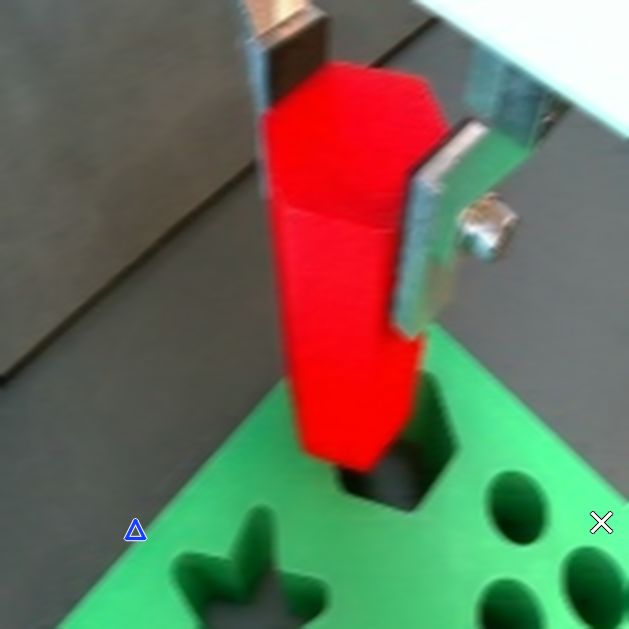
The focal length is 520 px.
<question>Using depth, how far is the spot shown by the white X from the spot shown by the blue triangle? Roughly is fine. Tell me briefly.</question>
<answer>Roughly 8 in.</answer>
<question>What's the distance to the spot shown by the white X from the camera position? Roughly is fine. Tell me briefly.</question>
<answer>7 in.</answer>
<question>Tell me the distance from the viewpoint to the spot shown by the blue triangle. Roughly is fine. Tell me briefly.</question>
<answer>9 in, roughly.</answer>
